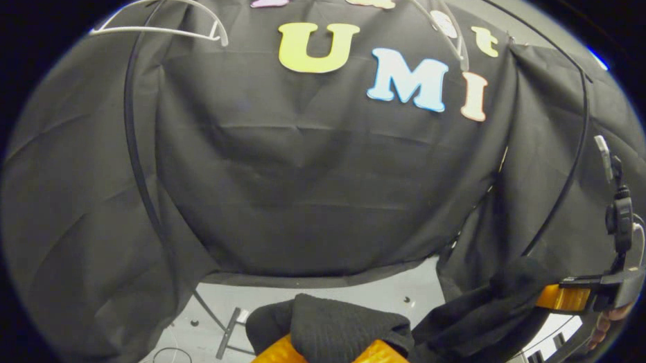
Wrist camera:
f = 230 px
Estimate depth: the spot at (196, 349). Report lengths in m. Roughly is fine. It's 0.63m away.
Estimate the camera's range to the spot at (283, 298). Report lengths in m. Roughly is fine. Estimated at 1.05m.
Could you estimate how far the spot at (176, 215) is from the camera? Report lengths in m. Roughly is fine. Somewhere near 0.88m.
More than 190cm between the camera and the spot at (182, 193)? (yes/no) No
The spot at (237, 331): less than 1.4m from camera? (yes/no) Yes
